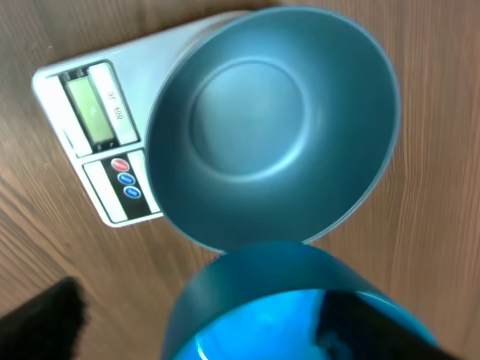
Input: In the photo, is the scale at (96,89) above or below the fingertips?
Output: The scale at (96,89) appears above the fingertips in the photo.
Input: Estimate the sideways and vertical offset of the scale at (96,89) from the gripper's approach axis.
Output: Move the gripper 8.2 cm left and 2.7 cm up.
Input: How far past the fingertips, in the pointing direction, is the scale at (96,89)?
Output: 17.9 cm ahead.
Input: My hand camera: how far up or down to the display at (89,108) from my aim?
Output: Approximately 1.2 cm up.
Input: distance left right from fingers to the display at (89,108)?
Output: For the display at (89,108): 8.9 cm left.
